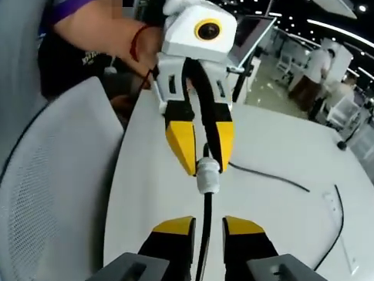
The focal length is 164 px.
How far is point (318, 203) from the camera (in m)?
0.37
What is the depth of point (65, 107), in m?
0.21
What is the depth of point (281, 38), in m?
4.07
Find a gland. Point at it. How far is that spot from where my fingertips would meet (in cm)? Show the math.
Where the fingertips would meet: pixel (207, 213), depth ≈ 12.5 cm
Gland: pixel (209, 173), depth ≈ 12.8 cm
Ahead = object depth − fingertip depth = 12.8 − 12.5 = 0.3 cm
Right of the fingertips ≈ 0.1 cm
Down from the fingertips ≈ -3.4 cm
Distance = √(ahead² + right² + down²) = √(0.3² + 0.1² + (-3.4)²) = 3.4 cm
